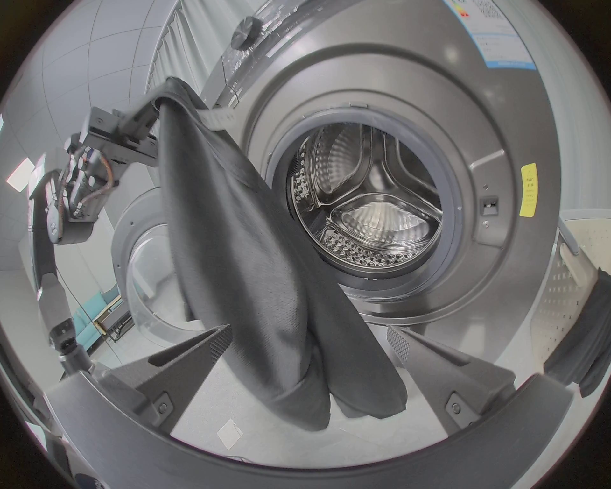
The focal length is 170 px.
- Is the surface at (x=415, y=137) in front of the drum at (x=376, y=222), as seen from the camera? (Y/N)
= Y
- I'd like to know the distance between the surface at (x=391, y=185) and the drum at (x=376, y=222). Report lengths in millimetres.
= 137
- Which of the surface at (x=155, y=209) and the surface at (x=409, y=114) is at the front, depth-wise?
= surface at (x=409, y=114)
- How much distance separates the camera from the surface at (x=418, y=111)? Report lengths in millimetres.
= 119
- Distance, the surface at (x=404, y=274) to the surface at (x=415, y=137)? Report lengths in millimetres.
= 231
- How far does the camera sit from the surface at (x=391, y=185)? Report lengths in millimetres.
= 426
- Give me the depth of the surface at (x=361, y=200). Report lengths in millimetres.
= 516
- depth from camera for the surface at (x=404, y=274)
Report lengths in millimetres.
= 276
